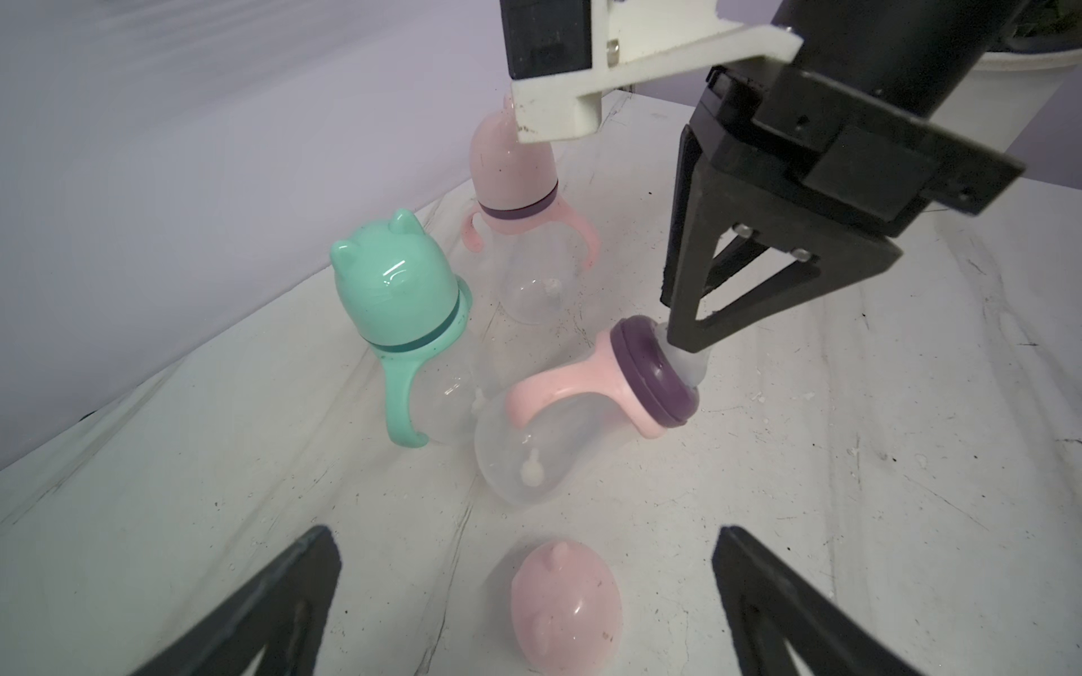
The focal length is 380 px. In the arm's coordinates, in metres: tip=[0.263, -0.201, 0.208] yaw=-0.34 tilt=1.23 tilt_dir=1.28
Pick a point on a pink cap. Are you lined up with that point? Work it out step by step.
Pink cap: pixel (565, 595)
Where the gripper would land if lowered straight down: (575, 636)
Gap right in the picture ≈ -0.004 m
Gap up in the picture ≈ 0.017 m
Picture right, in the arm's axes = (cos(yaw), sin(yaw)) = (cos(-0.34), sin(-0.34)) = (0.943, -0.333)
Picture up, in the arm's axes = (-sin(yaw), cos(yaw)) = (0.333, 0.943)
Move = gap right · picture right + gap up · picture up = -0.004 · (0.943, -0.333) + 0.017 · (0.333, 0.943) = (0.002, 0.017) m
New position = tip + move = (0.263, -0.201) + (0.002, 0.017) = (0.265, -0.184) m
Length of the move = √(0.002² + 0.017²) = 0.017 m
Lined up (within 0.02 m)? 0.017 < 0.02, so yes
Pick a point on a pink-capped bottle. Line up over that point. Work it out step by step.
Pink-capped bottle: pixel (614, 397)
Where the gripper would land if lowered straight down: (575, 636)
Gap right in the picture ≈ 0.034 m
Gap up in the picture ≈ 0.087 m
Picture right, in the arm's axes = (cos(yaw), sin(yaw)) = (cos(-0.34), sin(-0.34)) = (0.943, -0.333)
Picture up, in the arm's axes = (-sin(yaw), cos(yaw)) = (0.333, 0.943)
Move = gap right · picture right + gap up · picture up = 0.034 · (0.943, -0.333) + 0.087 · (0.333, 0.943) = (0.061, 0.071) m
New position = tip + move = (0.263, -0.201) + (0.061, 0.071) = (0.324, -0.130) m
Length of the move = √(0.061² + 0.071²) = 0.094 m
Lined up already (within 0.02 m)? 0.094 ≥ 0.02, so no
